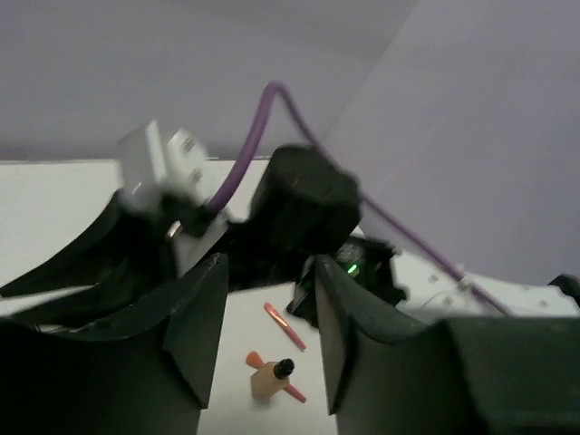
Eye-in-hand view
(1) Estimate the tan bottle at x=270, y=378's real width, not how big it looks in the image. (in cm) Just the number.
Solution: 3.9
